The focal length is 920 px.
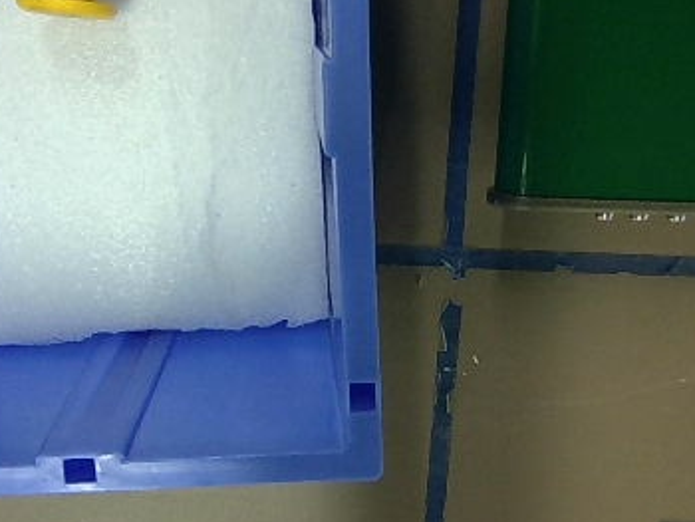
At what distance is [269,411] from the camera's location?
34.1 cm

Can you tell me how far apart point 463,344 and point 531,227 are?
0.212ft

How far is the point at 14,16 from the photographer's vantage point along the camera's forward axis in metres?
0.37

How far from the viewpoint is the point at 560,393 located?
458 millimetres

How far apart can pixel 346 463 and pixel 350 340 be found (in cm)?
4.3

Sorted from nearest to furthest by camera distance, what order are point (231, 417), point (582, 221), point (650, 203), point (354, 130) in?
point (354, 130) < point (231, 417) < point (650, 203) < point (582, 221)

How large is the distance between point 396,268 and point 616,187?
11.7 centimetres

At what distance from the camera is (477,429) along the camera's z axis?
460 millimetres

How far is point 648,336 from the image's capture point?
1.486ft

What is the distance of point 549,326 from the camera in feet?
1.47

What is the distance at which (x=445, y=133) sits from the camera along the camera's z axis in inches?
16.62

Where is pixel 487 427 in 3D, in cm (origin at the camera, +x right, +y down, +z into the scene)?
(6.8, 8.1, 46.0)

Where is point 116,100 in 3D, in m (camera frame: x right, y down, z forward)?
(-0.098, -0.068, 0.381)

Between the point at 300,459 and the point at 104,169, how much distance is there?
157 millimetres

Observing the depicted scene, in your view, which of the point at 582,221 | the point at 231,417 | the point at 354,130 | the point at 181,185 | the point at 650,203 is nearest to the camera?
the point at 354,130

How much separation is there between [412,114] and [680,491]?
233mm

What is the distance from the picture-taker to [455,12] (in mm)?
409

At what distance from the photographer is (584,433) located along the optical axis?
46.4 centimetres

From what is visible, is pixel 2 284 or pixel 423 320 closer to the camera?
pixel 2 284

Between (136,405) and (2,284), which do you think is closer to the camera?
(136,405)

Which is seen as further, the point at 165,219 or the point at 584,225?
the point at 584,225

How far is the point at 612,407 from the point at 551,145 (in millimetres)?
166

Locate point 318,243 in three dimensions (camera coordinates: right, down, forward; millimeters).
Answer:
(-13, -8, 399)
